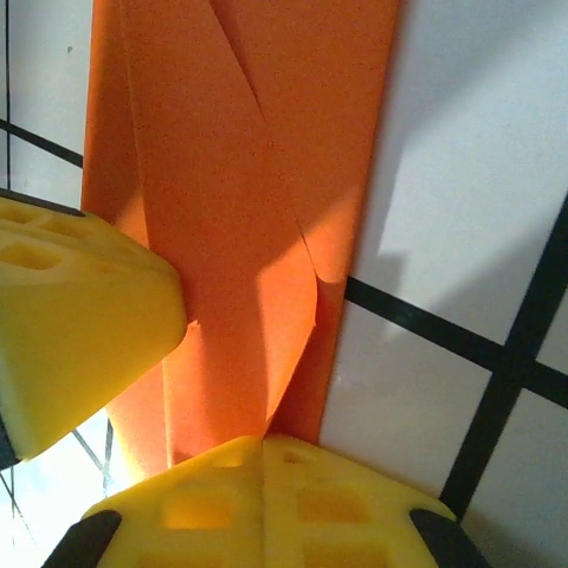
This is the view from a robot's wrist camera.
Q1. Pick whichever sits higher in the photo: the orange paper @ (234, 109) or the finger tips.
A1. The orange paper @ (234, 109)

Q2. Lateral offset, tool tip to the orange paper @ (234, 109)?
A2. Left 0.005 meters

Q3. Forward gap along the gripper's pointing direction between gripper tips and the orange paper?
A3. 0.025 meters

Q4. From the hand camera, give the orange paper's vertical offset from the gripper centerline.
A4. Up 0.063 meters

